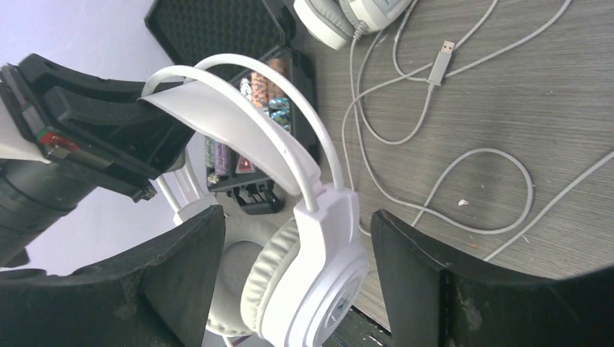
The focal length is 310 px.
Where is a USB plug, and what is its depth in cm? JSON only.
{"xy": [444, 56], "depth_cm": 34.7}
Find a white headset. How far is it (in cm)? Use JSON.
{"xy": [308, 274], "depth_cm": 18.7}
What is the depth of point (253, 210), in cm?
62.5
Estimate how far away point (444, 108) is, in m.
0.359
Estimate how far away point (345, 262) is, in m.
0.196
